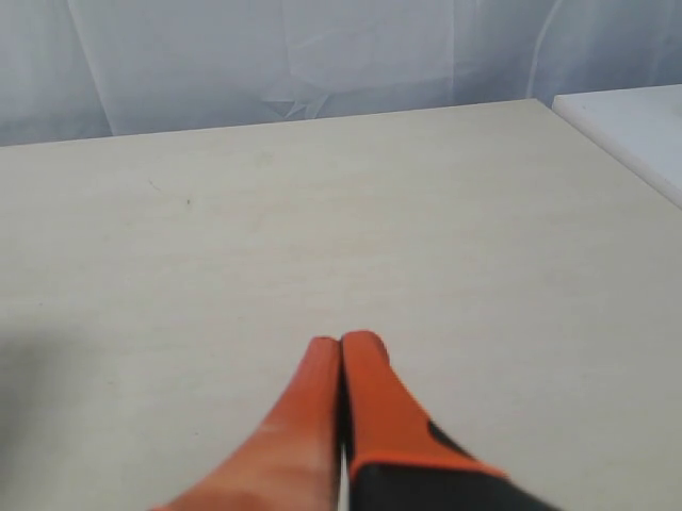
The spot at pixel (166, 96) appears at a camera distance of 653 millimetres.
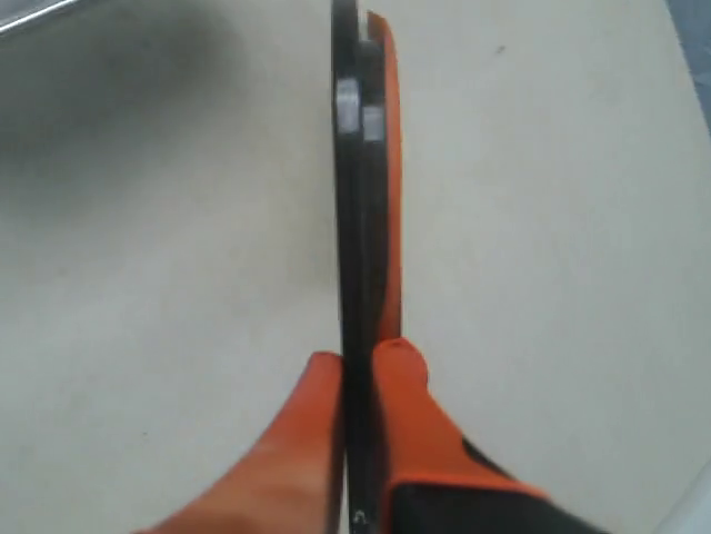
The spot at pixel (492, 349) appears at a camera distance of 389 millimetres.
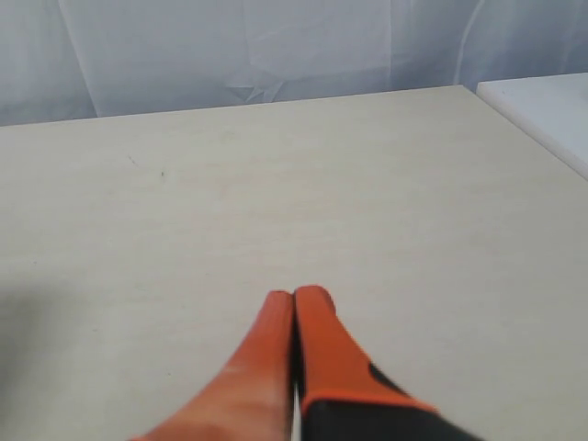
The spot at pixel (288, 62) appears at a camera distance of 666 millimetres.
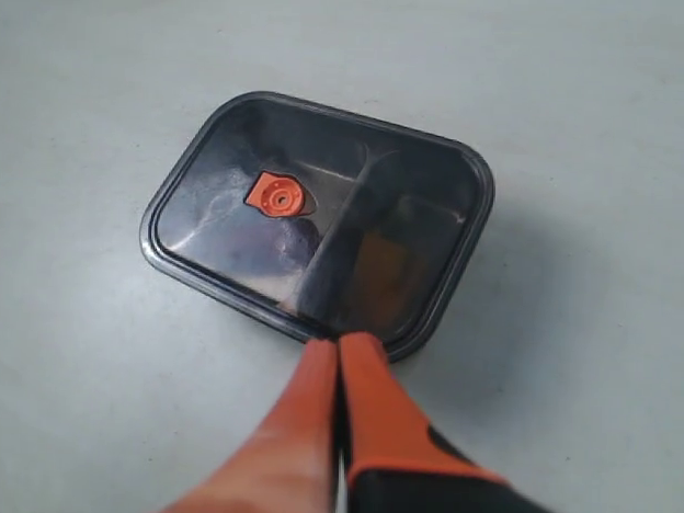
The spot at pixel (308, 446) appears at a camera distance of 77 millimetres.
